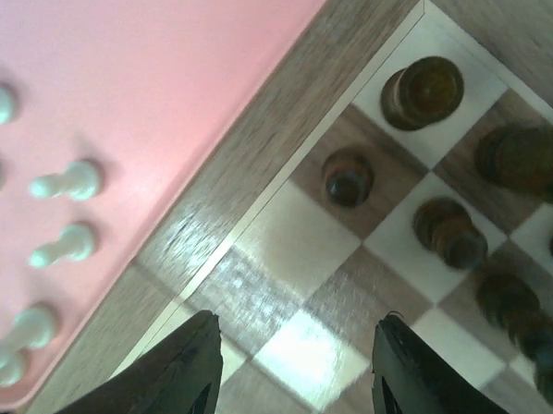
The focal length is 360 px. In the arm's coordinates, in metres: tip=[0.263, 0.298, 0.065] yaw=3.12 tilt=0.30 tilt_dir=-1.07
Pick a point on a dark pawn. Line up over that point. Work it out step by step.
Dark pawn: at (445, 229)
Where the gripper would land: (312, 294)
Gap right in the image ≈ 0.035 m
Gap up in the image ≈ 0.028 m
Image right, in the arm's axes = (cos(yaw), sin(yaw)) = (cos(3.12), sin(3.12)) = (-1.000, 0.022)
Image up, in the arm's axes = (-sin(yaw), cos(yaw)) = (-0.022, -1.000)
Move = gap right × image right + gap up × image up = 0.035 × (-1.000, 0.022) + 0.028 × (-0.022, -1.000) = (-0.036, -0.027) m
New position = tip + move = (0.263, 0.298) + (-0.036, -0.027) = (0.227, 0.271) m
Distance to move = √((-0.036)² + (-0.027)²) = 0.045 m
Lined up to begin with (within 0.02 m)? 0.045 ≥ 0.02, so no
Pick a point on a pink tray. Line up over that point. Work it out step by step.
Pink tray: at (132, 76)
Where the gripper would land: (312, 294)
Gap right in the image ≈ -0.072 m
Gap up in the image ≈ 0.073 m
Image right, in the arm's axes = (cos(yaw), sin(yaw)) = (cos(3.12), sin(3.12)) = (-1.000, 0.022)
Image up, in the arm's axes = (-sin(yaw), cos(yaw)) = (-0.022, -1.000)
Move = gap right × image right + gap up × image up = -0.072 × (-1.000, 0.022) + 0.073 × (-0.022, -1.000) = (0.070, -0.075) m
New position = tip + move = (0.263, 0.298) + (0.070, -0.075) = (0.333, 0.223) m
Distance to move = √(0.070² + (-0.075)²) = 0.103 m
Lined up to begin with (within 0.02 m)? 0.103 ≥ 0.02, so no
